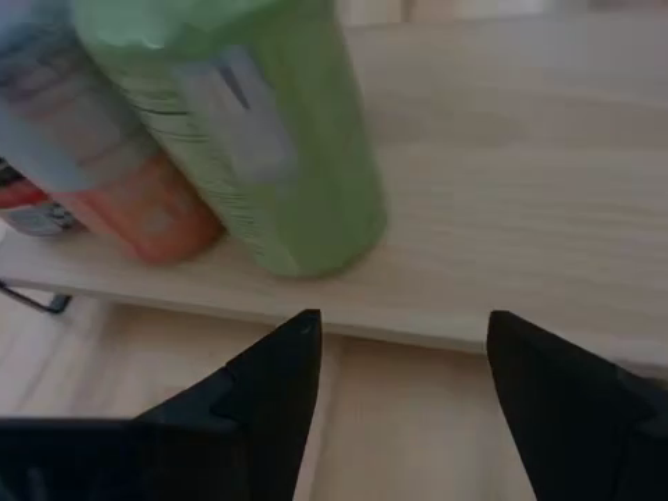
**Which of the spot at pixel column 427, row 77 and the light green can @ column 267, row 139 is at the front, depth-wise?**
the light green can @ column 267, row 139

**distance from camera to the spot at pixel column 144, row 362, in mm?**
233mm

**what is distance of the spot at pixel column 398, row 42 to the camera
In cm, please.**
26.4cm

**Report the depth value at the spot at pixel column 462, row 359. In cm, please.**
18.9cm

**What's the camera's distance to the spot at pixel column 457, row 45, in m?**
0.250m

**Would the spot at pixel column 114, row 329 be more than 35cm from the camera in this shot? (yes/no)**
no

